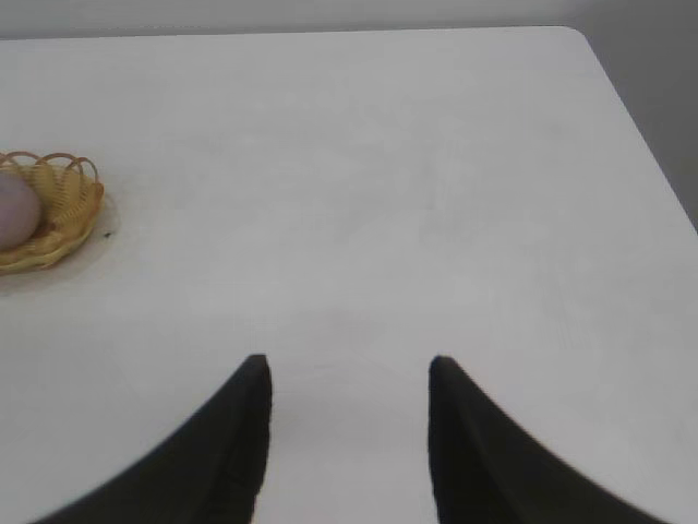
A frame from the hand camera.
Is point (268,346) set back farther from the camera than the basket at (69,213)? no
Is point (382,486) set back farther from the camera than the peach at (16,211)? no
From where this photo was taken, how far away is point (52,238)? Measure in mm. about 436 mm
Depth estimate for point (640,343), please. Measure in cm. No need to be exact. about 39 cm
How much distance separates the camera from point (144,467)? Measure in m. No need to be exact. about 0.08 m
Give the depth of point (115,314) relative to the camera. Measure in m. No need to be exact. about 0.41 m
